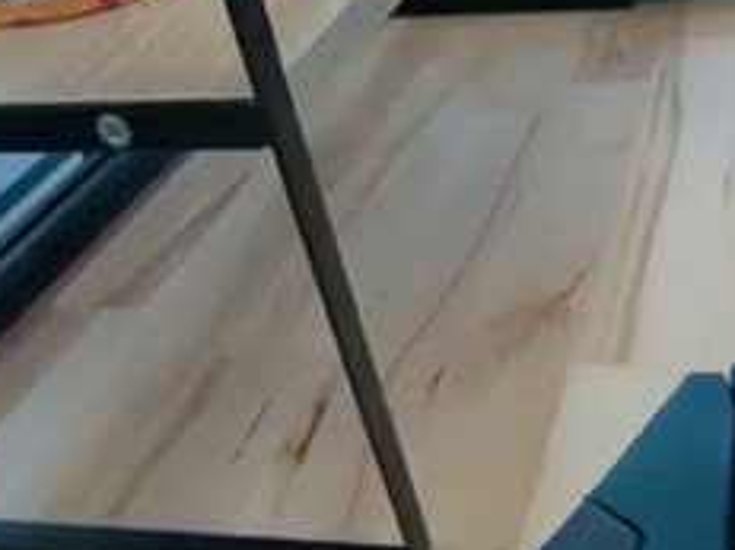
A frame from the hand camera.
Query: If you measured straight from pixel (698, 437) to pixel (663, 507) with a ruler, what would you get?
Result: roughly 1.4 centimeters
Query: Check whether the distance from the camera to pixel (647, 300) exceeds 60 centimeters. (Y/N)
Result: N
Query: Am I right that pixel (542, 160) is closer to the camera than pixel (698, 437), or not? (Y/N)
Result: N
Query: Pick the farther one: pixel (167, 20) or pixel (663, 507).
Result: pixel (167, 20)
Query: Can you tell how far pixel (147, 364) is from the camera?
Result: roughly 40.2 centimeters
